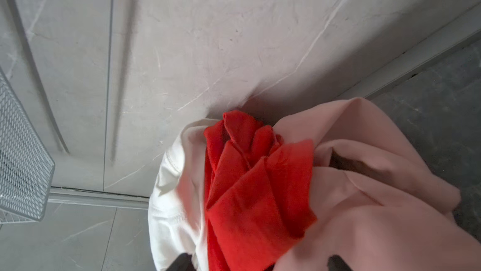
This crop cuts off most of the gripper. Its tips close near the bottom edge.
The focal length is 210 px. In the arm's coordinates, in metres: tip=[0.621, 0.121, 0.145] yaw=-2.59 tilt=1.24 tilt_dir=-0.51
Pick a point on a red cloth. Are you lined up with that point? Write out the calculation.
Red cloth: at (261, 216)
Spot straight below the gripper: (296, 264)
Error right in the image ≈ 0.001 m
Error up in the image ≈ 0.019 m
Image right, in the arm's axes = (cos(yaw), sin(yaw)) = (cos(-2.59), sin(-2.59)) = (-0.852, -0.524)
Image up, in the arm's axes = (-sin(yaw), cos(yaw)) = (0.524, -0.852)
Move = error right × image right + error up × image up = 0.001 × (-0.852, -0.524) + 0.019 × (0.524, -0.852) = (0.009, -0.017) m
New position = tip + move = (0.621, 0.121) + (0.009, -0.017) = (0.630, 0.104) m
Length of the move = √(0.009² + (-0.017)²) = 0.019 m
Lined up (within 0.02 m)? 0.019 < 0.02, so yes
